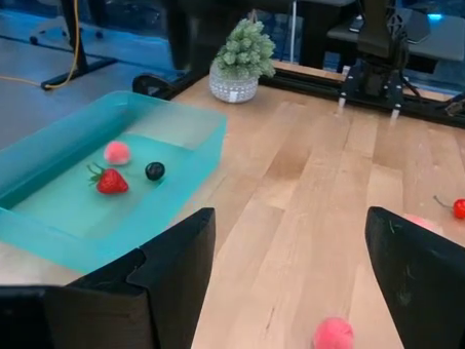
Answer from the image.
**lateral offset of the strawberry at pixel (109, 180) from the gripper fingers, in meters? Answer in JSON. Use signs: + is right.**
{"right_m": -0.191}

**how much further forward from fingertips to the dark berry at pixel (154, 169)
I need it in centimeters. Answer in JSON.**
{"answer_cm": 30.1}

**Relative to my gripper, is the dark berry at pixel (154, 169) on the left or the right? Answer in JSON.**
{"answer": "left"}

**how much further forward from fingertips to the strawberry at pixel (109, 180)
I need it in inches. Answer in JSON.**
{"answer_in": 10.5}

